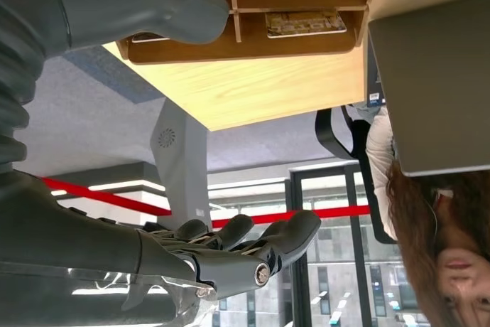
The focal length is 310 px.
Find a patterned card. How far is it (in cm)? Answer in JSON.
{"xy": [305, 23], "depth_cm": 22.4}
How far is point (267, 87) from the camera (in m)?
0.57
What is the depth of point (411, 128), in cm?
28.1
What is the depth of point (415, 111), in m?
0.29
